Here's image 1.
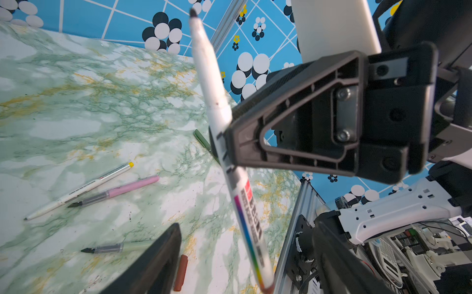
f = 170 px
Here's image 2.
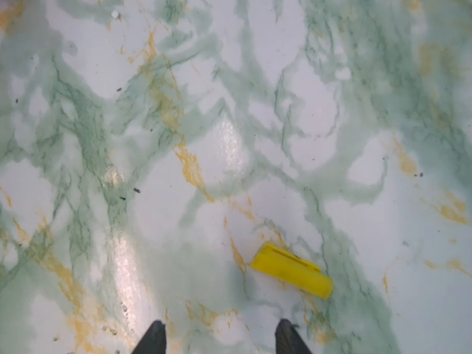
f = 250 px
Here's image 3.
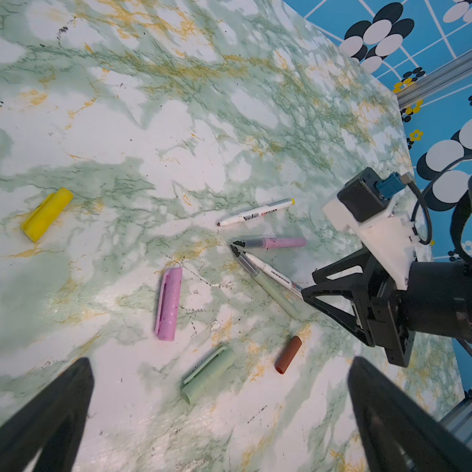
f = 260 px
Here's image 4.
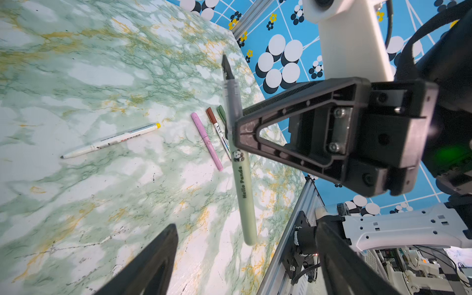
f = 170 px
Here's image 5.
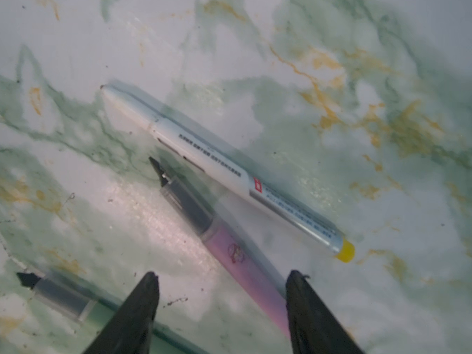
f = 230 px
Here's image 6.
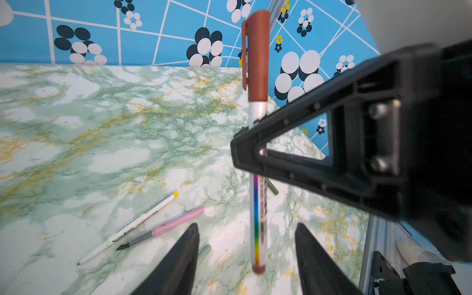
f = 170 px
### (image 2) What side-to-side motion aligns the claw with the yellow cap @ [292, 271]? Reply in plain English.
The arm's lateral step to align the jaws with the yellow cap @ [292, 271] is 4.0 centimetres to the right.

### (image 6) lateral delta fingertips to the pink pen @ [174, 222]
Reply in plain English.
Compared with the fingertips, the pink pen @ [174, 222] sits off to the side by 10.9 centimetres to the left.

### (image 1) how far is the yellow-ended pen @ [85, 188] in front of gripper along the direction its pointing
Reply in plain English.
Depth-wise, along the approach, the yellow-ended pen @ [85, 188] lies in front of the fingers by 12.6 centimetres.

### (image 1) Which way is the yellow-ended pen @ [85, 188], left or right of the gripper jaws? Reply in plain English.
With respect to the fingers, the yellow-ended pen @ [85, 188] is located on the left.

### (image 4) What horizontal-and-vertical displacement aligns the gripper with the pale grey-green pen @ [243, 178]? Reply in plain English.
Aiming the tool tip at the pale grey-green pen @ [243, 178] without moving forward requires 0.0 centimetres to the left and 2.2 centimetres up.

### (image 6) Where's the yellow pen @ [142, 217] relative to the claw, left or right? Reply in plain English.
In the photo, the yellow pen @ [142, 217] is found to the left of the gripper.

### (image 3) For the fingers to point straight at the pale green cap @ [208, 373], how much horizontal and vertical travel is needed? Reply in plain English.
To point right at the pale green cap @ [208, 373], I need to shift 0.6 centimetres to the left and 12.8 centimetres down.

